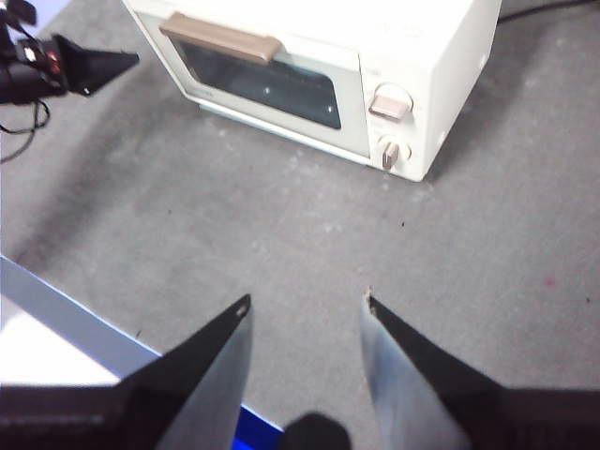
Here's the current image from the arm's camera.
[INFO] the spot at [457, 311] distance from lens: 17.3 inches
[INFO] camera depth of the spot at [445, 272]: 18.1 inches
[INFO] depth of the spot at [222, 416]: 3.8 inches
[INFO] the spot at [165, 382] camera range: 3.1 inches
[INFO] the spot at [479, 386] depth value: 3.1 inches
[INFO] the spot at [290, 206] z distance from camera: 21.0 inches
